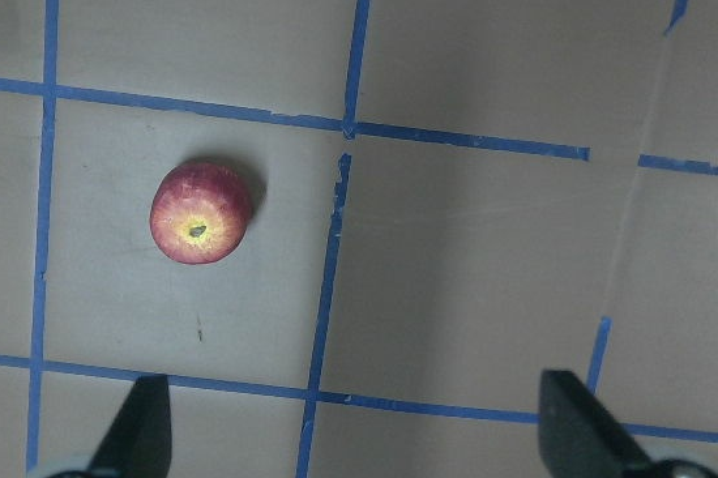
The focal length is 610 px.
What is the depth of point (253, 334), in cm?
52.1
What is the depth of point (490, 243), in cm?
50.4
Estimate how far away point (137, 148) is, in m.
0.491
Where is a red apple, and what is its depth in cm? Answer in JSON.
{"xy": [200, 214], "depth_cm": 43.5}
